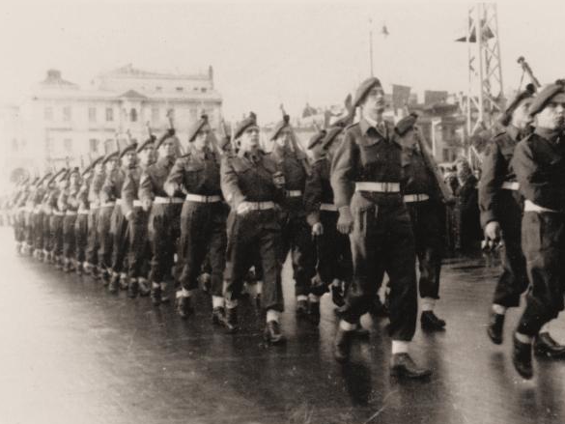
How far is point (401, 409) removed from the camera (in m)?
4.92

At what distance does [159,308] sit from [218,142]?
230 centimetres

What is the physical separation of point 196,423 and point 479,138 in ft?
37.6

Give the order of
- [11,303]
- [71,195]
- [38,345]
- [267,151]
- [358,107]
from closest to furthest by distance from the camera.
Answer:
[358,107]
[38,345]
[267,151]
[11,303]
[71,195]

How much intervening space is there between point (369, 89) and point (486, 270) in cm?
744

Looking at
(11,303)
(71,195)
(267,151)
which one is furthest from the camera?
(71,195)

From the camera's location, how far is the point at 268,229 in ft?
24.9

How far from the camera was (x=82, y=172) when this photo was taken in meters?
16.3

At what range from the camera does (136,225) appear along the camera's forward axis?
11200mm

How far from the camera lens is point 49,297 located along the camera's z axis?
11617 millimetres

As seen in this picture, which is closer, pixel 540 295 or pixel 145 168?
pixel 540 295

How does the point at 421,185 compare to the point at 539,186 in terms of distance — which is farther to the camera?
the point at 421,185

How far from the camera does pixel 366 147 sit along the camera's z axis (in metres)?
6.02

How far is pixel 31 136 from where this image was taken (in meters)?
64.0

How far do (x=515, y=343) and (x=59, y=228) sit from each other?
13.6m

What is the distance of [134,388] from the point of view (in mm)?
5809

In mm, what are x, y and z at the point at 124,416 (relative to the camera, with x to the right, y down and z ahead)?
(-1038, 1342, 5078)

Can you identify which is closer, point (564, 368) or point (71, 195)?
point (564, 368)

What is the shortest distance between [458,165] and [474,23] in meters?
3.06

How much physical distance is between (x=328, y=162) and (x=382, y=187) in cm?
294

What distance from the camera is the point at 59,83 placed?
66.5 metres

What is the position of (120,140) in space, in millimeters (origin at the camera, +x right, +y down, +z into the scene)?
(-2970, -1309, 14195)

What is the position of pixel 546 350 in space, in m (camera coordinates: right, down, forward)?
(2.17, 1.14, 6.35)
